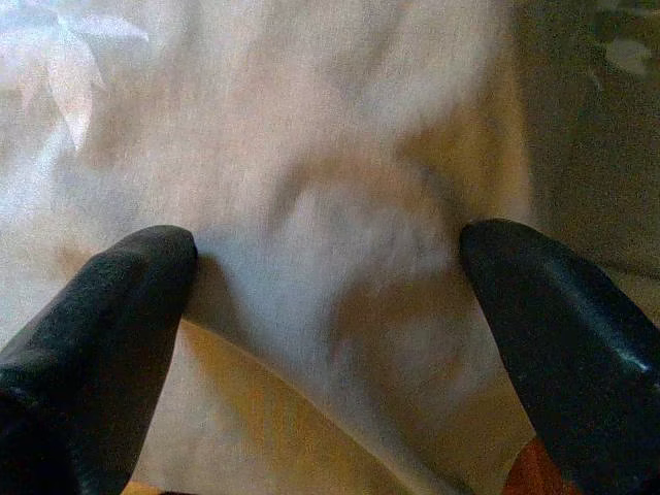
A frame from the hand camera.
**Question:** How far is it from pixel (190, 140) over to pixel (173, 116), in cm?
**Answer:** The distance is about 0.8 cm.

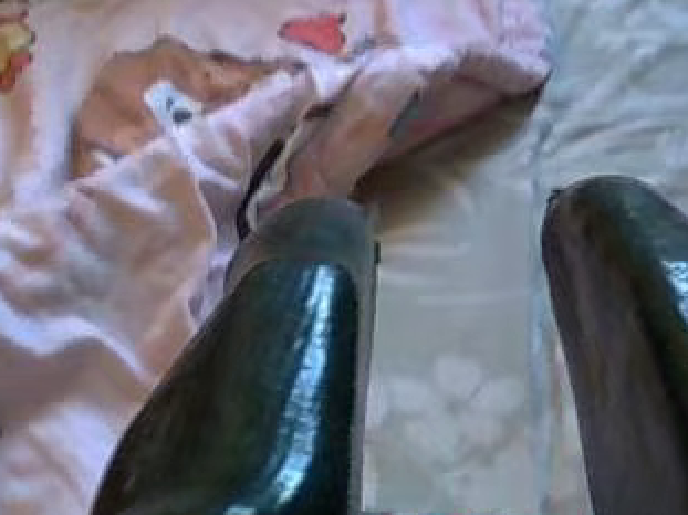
**Question:** How far is it from pixel (368, 58) over to pixel (459, 401), in cm?
**Answer:** The distance is about 25.4 cm.

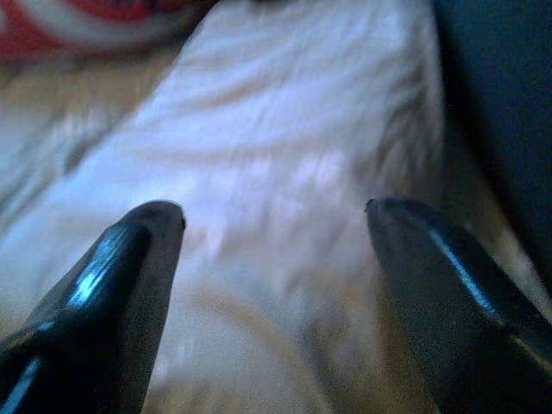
**Question:** How far is it from pixel (207, 111) over to pixel (84, 106), in cm?
**Answer:** The distance is about 37.8 cm.

